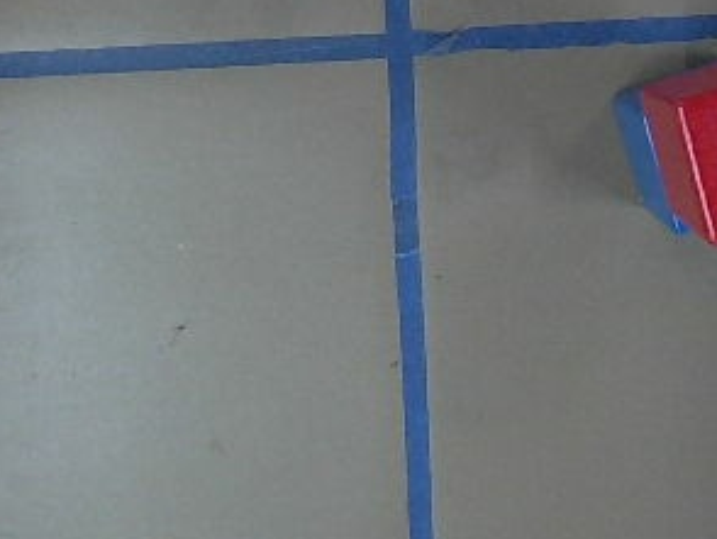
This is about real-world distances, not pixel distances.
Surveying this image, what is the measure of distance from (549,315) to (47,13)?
0.23 meters

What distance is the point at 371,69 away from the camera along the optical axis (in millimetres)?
439

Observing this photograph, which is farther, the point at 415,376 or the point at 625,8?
the point at 415,376

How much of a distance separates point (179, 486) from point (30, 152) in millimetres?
150

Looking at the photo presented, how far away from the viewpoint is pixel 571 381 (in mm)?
471

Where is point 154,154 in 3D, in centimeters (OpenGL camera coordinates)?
(-8.0, 4.5, -44.8)

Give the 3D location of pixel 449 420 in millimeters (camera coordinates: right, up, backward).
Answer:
(38, -62, -475)

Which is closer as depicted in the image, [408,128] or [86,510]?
[408,128]

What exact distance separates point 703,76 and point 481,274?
4.84 inches

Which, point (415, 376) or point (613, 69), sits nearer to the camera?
point (613, 69)

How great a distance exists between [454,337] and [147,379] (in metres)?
0.13

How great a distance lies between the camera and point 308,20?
1.424 feet

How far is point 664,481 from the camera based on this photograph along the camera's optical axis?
18.97 inches

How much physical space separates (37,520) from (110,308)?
9.6 centimetres

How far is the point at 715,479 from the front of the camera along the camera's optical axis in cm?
48.1

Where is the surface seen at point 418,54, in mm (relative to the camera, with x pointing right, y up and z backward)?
(23, 84, -437)

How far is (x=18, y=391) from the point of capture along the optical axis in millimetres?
473

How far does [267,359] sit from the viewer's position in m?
0.47

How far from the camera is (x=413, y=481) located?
48.2 cm

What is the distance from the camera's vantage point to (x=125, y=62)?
439mm

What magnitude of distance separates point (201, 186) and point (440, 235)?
97 mm
